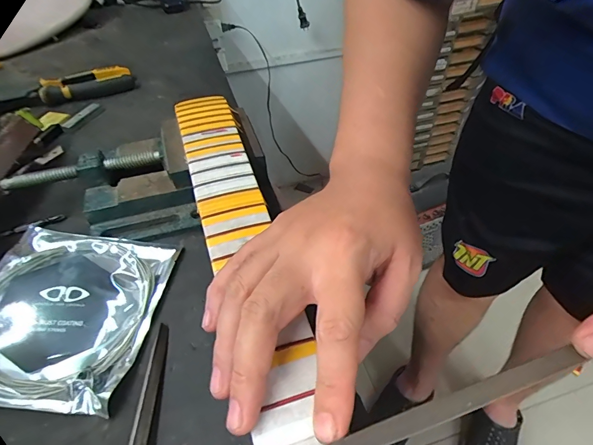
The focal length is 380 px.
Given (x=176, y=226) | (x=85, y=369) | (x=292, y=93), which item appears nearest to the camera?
(x=85, y=369)

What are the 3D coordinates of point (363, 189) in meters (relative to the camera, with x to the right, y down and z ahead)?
(0.043, -0.021, 0.243)

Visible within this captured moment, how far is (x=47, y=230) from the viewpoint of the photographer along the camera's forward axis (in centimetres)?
35.3

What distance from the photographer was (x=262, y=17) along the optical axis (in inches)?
46.49

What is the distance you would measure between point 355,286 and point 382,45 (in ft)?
0.783

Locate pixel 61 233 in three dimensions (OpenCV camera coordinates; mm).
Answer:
(-220, 10, 355)

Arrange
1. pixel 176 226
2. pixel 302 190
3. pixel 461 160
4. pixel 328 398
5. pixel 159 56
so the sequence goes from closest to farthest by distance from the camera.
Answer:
pixel 328 398 < pixel 176 226 < pixel 461 160 < pixel 159 56 < pixel 302 190

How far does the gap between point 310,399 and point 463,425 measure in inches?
35.41

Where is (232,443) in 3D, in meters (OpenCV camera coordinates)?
(-0.041, 0.142, 0.243)

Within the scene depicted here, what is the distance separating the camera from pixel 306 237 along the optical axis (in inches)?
8.81

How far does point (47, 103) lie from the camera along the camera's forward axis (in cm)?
52.4

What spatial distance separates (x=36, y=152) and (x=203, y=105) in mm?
228

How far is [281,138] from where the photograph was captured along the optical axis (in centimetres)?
139.4

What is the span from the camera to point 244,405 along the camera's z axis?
18.5 centimetres

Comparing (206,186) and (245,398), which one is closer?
(245,398)

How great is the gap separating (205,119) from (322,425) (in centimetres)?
30.7

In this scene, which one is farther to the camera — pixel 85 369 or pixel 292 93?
pixel 292 93

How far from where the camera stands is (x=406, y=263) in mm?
227

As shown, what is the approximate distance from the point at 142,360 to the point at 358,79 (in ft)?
0.939

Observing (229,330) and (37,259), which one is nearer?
(229,330)

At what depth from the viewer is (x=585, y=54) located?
0.327 meters

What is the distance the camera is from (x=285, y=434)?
0.610 ft

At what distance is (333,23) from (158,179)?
1.028m
